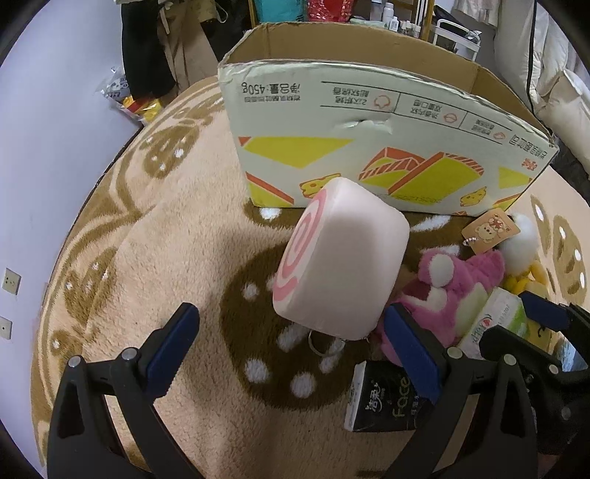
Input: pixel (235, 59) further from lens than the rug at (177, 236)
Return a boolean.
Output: false
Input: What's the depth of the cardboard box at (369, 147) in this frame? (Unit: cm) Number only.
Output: 11
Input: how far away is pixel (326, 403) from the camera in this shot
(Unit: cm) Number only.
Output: 12
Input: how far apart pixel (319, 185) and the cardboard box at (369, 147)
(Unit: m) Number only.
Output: 0.04
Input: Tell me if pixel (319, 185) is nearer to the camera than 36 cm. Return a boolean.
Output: true
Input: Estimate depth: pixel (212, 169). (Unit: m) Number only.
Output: 0.20
